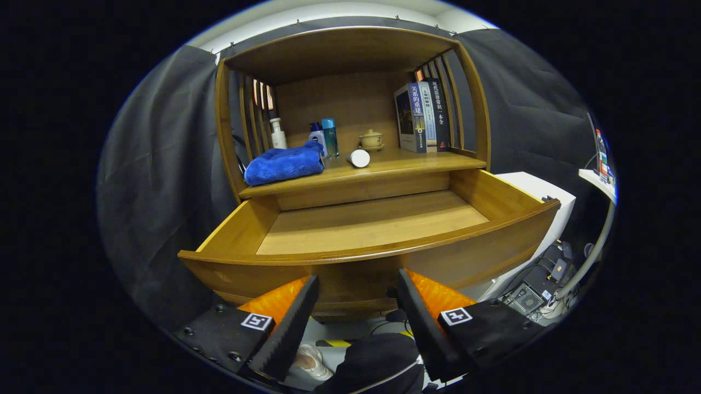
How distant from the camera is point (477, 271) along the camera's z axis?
15.4 cm

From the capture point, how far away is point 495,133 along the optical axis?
847mm

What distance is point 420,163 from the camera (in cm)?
35.7

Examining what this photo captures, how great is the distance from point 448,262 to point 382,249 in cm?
6.8

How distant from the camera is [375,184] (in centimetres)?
44.2

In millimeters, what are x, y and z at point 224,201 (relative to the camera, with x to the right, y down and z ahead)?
(-878, -24, 981)

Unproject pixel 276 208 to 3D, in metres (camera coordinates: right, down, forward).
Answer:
(-0.210, 0.014, 0.448)

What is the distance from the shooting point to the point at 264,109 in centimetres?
45.4

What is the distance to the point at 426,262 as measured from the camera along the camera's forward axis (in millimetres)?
140

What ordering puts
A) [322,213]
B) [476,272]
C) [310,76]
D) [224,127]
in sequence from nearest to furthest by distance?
[476,272] → [224,127] → [322,213] → [310,76]

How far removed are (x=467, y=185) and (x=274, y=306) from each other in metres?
0.442

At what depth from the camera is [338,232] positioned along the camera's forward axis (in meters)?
0.354

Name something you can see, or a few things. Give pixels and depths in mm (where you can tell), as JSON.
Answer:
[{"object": "countertop", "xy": [383, 167], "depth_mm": 364}, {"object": "folded blue towel", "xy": [284, 163], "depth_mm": 349}, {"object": "small lidded cup", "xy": [371, 139], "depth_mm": 552}, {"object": "white bottle", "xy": [279, 133], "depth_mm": 508}, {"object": "white cylinder", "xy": [359, 158], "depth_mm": 372}, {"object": "wooden drawer", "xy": [509, 229]}]

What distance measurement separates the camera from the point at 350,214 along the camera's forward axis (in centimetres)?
41.3

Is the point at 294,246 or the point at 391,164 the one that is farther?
the point at 391,164

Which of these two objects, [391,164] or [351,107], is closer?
[391,164]

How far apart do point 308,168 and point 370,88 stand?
0.486 metres

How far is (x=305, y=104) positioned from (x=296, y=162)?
1.341 feet
